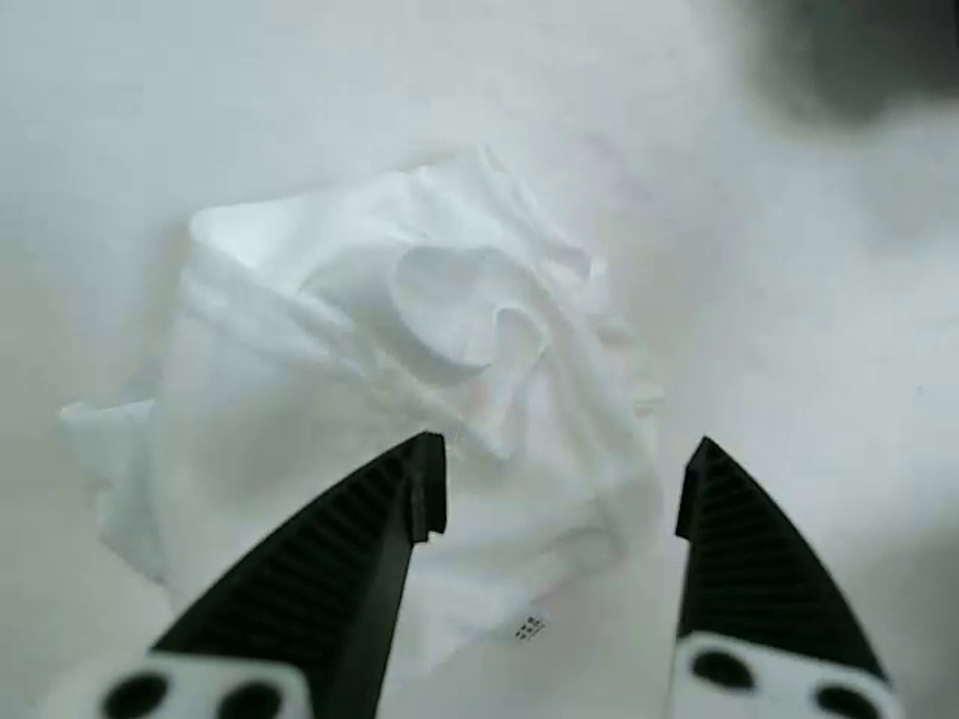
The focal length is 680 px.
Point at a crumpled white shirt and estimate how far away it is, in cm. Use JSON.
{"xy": [376, 390], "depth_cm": 23.1}
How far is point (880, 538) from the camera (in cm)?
23.4
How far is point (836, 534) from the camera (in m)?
0.234
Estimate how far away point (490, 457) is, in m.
0.235
